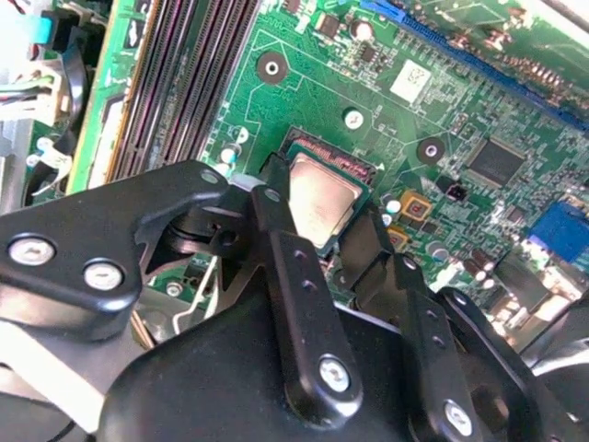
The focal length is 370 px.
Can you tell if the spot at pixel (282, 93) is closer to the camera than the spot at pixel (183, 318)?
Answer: yes
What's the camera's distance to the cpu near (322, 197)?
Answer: About 15.3 centimeters.
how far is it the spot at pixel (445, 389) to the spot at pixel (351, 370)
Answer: It comes to 2.3 centimeters.
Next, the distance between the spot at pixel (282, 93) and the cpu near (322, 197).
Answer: Around 4.5 centimeters, point to point.
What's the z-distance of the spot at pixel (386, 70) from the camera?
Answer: Approximately 14.3 centimeters.
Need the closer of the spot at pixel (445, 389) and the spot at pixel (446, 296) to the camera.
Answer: the spot at pixel (445, 389)
